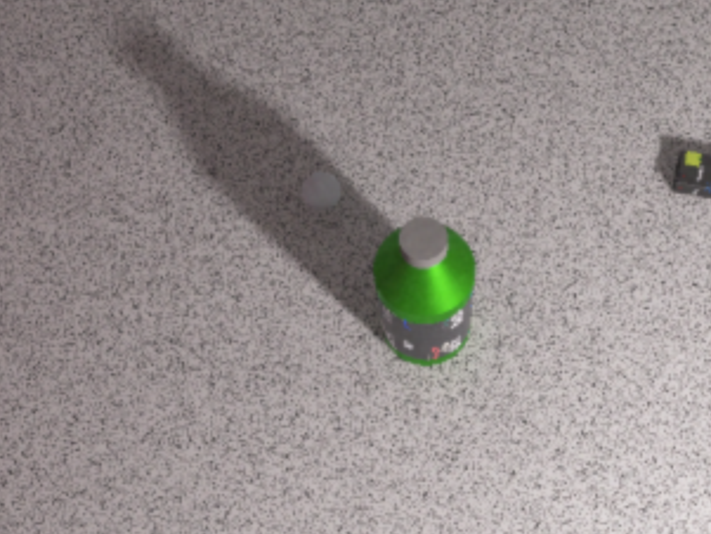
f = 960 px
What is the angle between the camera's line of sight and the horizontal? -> 66 deg.
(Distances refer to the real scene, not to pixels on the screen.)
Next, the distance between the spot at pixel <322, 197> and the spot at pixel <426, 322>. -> 168 mm.
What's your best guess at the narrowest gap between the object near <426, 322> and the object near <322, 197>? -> 86 mm.
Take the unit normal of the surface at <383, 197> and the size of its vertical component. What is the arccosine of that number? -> 0 deg.
